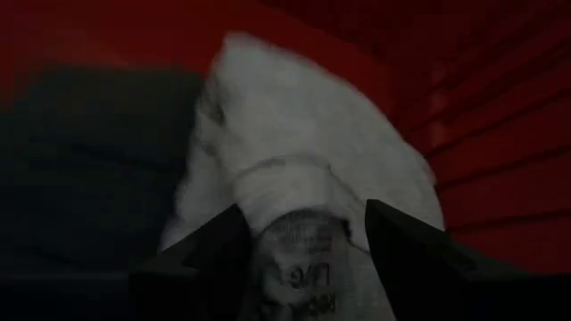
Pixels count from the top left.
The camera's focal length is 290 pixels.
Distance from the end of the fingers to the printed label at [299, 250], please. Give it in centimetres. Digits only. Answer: 2.6
